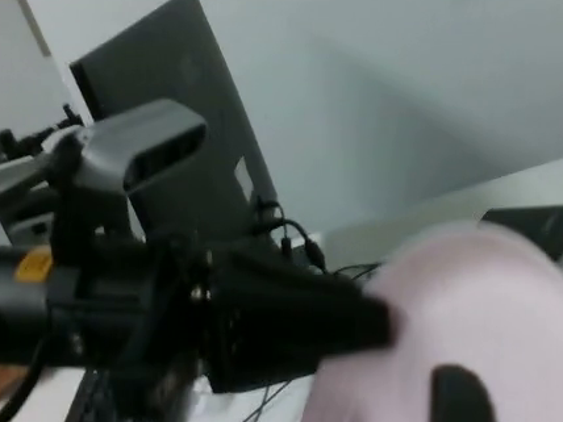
Taking depth into account, what's the distance between point column 74, row 383 and point column 46, row 4?
Answer: About 56.5 cm
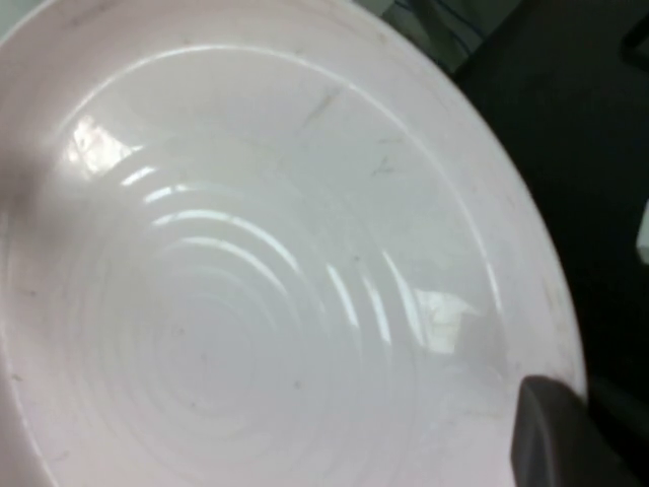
Taking depth into account, what's the distance between point column 605, row 50 and point column 588, row 42?
Answer: About 1.8 cm
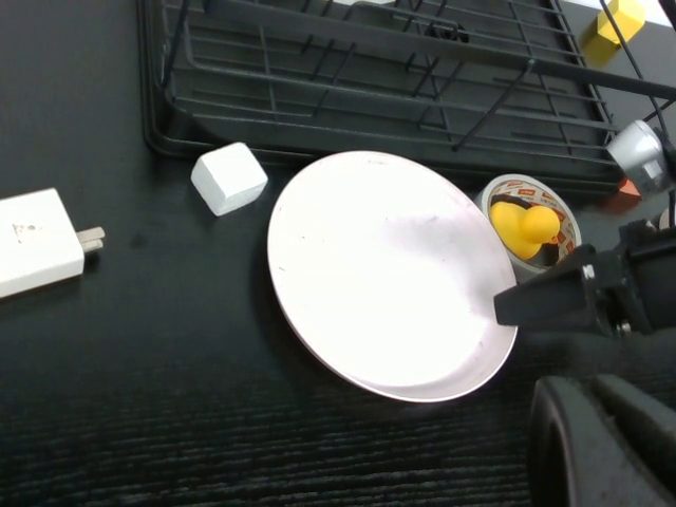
Taking depth into account, what's the distance between the black bench seen at column 127, row 402 and the yellow toy seen at column 524, row 224?
Answer: About 30.9 cm
